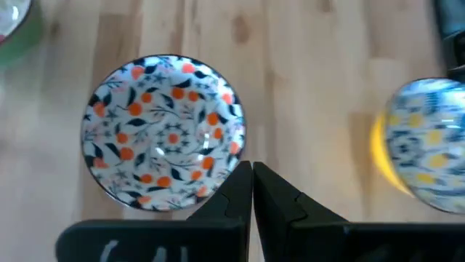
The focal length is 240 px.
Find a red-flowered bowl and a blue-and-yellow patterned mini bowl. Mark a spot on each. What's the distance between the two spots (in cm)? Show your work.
Red-flowered bowl: at (163, 130), depth ≈ 22.1 cm
Blue-and-yellow patterned mini bowl: at (418, 130), depth ≈ 25.4 cm
Difference in the image plane ≈ 26.8 cm
Depth difference = 25.4 - 22.1 = 3.3 cm
Straight-line distance = √(difference in the image plane² + depth difference²) = √(26.8² + 3.3²) = 27.0 cm
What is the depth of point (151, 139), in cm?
21.7
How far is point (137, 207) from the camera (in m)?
0.16
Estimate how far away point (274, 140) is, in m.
0.24
